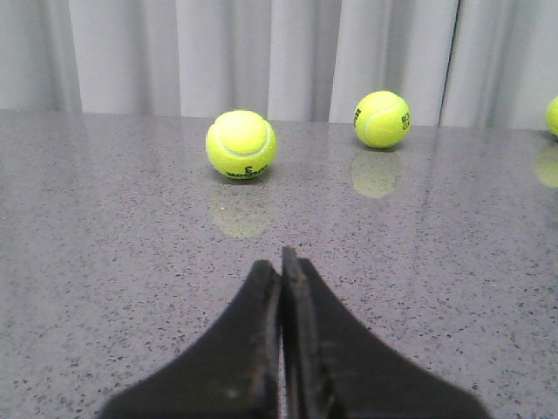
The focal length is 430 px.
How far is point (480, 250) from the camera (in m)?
0.297
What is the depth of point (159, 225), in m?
0.319
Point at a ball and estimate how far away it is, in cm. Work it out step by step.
Position in the image: (382, 113)
Endpoints: (354, 119), (410, 119)
Span in pixels = 410 - 354 = 56 px
Physical span ≈ 6.2 cm
Distance from the camera = focal length × physical span / span in pixels = 430 × 6.2 / 56 = 47.6 cm
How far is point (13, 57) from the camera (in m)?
0.605
